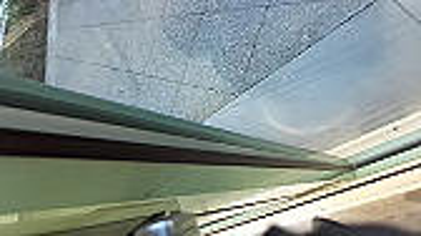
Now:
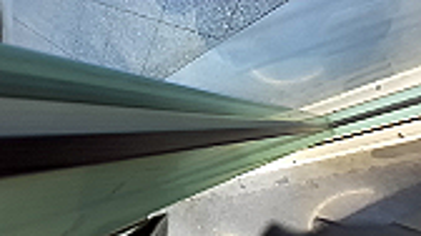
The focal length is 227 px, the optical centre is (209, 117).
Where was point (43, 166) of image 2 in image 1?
on the gripper
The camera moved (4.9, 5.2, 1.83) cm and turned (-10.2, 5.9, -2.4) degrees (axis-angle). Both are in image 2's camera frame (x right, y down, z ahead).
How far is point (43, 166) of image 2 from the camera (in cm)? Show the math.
Same point in image 1: it moves with the camera, so can't triangulate
Depth ≈ 11.4 cm
